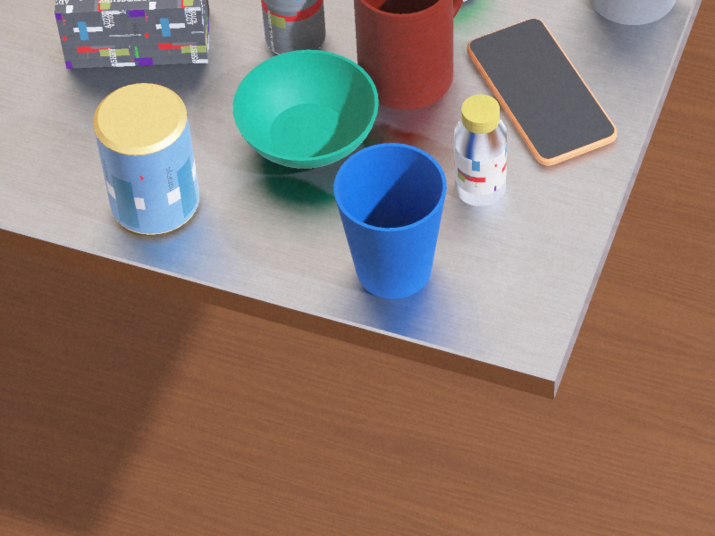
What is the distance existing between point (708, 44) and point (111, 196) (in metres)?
1.200

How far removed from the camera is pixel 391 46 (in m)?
1.821

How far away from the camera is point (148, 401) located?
2499 millimetres

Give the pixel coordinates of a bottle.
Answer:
(480, 152)

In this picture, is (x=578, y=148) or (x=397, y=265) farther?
(x=578, y=148)

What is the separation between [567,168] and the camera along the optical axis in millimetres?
1837

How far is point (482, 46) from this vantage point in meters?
1.911

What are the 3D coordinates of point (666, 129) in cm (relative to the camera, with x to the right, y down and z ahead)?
(37.6, -16.8, 270.5)

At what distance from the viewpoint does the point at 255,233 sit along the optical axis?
181.0 centimetres

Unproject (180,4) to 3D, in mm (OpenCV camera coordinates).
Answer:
(-148, -221, 1868)

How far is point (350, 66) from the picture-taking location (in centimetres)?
186.4

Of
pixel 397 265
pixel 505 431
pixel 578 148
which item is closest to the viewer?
pixel 397 265

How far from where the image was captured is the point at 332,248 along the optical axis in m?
1.797

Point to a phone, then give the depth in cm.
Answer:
(542, 92), 187.7 cm

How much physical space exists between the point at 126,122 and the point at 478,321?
31.7 centimetres

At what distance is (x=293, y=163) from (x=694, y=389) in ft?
2.710

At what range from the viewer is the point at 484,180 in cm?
179.0

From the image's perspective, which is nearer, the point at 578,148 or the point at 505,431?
the point at 578,148

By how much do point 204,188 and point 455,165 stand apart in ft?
0.692
